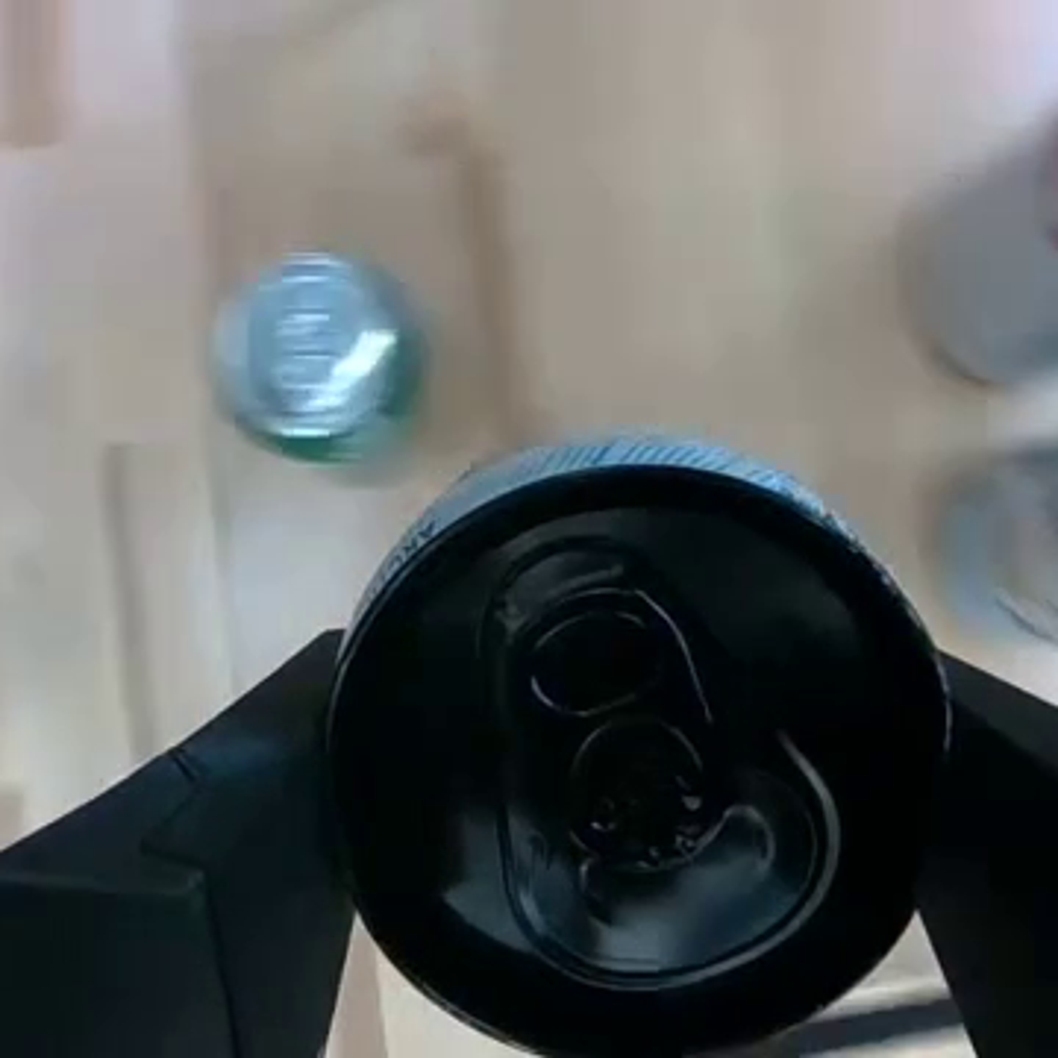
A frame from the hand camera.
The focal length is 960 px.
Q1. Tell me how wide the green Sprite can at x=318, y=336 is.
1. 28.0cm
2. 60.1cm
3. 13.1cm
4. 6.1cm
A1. 4

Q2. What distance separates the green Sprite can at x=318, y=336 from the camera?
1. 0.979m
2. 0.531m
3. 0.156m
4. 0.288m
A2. 4

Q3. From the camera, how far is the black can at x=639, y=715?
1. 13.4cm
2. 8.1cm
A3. 2

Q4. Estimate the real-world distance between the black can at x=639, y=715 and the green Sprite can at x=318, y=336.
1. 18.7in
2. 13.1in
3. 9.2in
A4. 3

